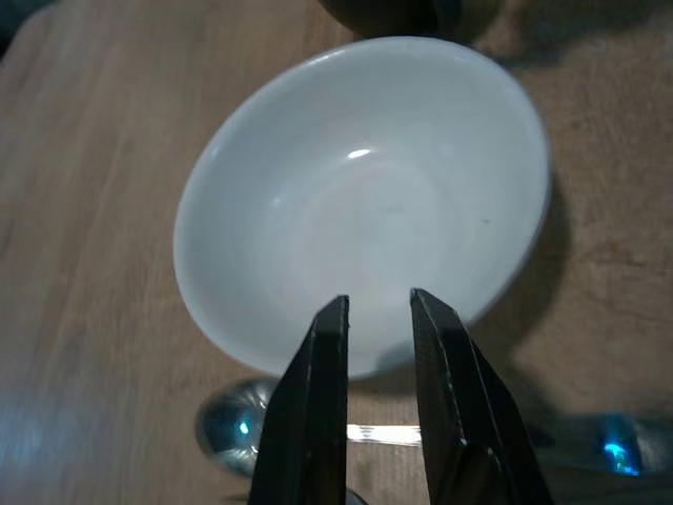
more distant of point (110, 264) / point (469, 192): point (110, 264)
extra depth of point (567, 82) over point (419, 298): 3.6 in
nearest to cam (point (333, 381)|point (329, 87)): point (333, 381)
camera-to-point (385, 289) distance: 6.9 in
